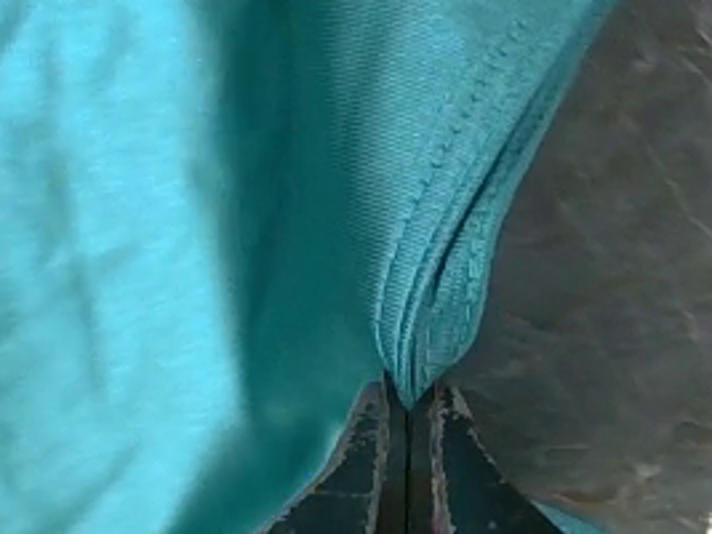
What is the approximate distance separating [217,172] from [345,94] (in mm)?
34

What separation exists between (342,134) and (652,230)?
6.8 cm

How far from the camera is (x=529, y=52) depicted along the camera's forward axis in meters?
0.191

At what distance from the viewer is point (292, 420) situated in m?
0.245

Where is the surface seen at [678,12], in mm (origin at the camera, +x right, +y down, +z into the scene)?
(63, -50, 199)

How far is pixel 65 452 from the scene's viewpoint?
273 millimetres

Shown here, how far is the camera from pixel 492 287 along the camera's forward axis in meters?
0.227

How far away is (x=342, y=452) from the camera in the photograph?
0.116m

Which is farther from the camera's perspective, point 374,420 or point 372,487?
point 374,420

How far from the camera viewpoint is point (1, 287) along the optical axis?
0.862 ft

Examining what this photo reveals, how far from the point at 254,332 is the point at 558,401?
2.79 inches

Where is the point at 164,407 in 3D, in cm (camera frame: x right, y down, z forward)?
(-4.6, 3.4, 25.6)

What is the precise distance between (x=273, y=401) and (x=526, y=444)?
0.059 m

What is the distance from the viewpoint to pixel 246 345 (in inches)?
9.55

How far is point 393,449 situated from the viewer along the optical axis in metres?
0.117

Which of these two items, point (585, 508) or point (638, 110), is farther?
point (585, 508)

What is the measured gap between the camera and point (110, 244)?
0.248 meters

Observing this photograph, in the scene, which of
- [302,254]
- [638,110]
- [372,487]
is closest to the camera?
[372,487]

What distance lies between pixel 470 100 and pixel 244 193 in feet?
0.196

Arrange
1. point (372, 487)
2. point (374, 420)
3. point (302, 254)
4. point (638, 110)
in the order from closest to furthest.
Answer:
point (372, 487) < point (374, 420) < point (638, 110) < point (302, 254)

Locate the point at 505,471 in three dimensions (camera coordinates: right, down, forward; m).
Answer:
(0.035, 0.047, 0.240)

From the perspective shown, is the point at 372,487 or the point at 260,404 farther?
the point at 260,404

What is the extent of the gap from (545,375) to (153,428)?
0.098m
